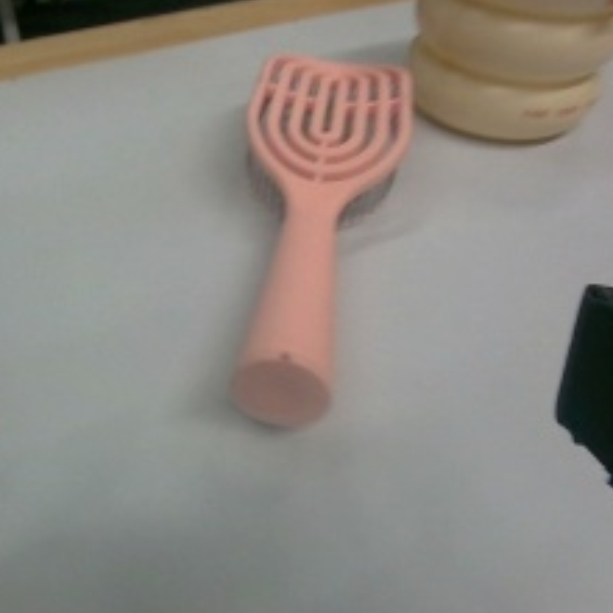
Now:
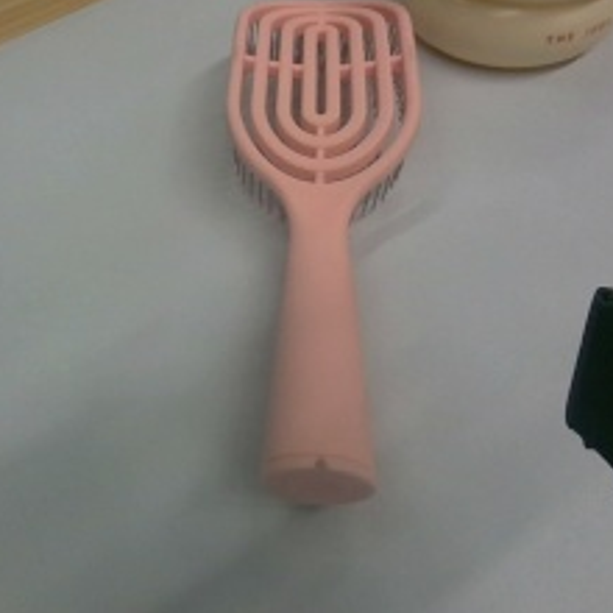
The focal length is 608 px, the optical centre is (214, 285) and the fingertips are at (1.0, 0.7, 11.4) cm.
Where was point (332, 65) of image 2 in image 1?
[341, 102]
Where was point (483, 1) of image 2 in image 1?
[475, 78]
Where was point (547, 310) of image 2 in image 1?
[510, 314]
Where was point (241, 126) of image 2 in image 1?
[256, 132]
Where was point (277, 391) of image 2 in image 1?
[255, 313]
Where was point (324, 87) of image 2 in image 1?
[331, 115]
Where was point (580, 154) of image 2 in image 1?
[549, 207]
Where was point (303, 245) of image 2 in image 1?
[295, 224]
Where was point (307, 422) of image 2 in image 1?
[277, 330]
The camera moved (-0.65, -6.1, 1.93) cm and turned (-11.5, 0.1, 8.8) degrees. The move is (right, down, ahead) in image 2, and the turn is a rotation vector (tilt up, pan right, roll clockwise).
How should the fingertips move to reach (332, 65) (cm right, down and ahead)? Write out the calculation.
Same point in image 1: (341, 102)
Lens distortion: small
With the camera's turn undone = (341, 102) rotated by (11.5, -0.1, -8.8) degrees = (309, -61)
Disparity in y = -61 - 65 = -126 px
Pixels from centre = -61 - 285 = -346 px
Depth = (focal length * move down - pixels from centre * move ahead) / disparity = (608 * (-6.1) - (-346) * 1.93) / (-126) = (-3708.8 - (-667.78)) / (-126) = -3041.02 / (-126) = 24.1 cm
Right of the camera = (x - centre x) * depth / focal length = (332 - 214) * 24.1 / 608 = 4.7 cm
Down from the camera = (y - centre y) * depth / focal length = (65 - 285) * 24.1 / 608 = -8.7 cm
From the fingertips = (right, down, depth) - fingertips = (4.7, -8.7, 24.1) - (1.0, 0.7, 11.4) = (3.7, -9.4, 12.7) cm
Would closing now pinch that exact spot? no
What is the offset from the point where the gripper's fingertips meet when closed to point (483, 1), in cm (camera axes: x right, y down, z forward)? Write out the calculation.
Same point in image 1: (475, 78)
Lens distortion: small
With the camera's turn undone = (475, 78) rotated by (11.5, -0.1, -8.8) degrees = (452, -113)
Disparity in y = -113 - 1 = -114 px
Pixels from centre = -113 - 285 = -398 px
Depth = (focal length * move down - pixels from centre * move ahead) / disparity = (608 * (-6.1) - (-398) * 1.93) / (-114) = (-3708.8 - (-768.14)) / (-114) = -2940.66 / (-114) = 25.8 cm
Right of the camera ~ 11.5 cm
Down from the camera ~ -12.2 cm
From the fingertips = (right, down, depth) - fingertips = (11.5, -12.2, 25.8) - (1.0, 0.7, 11.4) = (10.5, -12.9, 14.4) cm
Would closing now pinch that exact spot? no
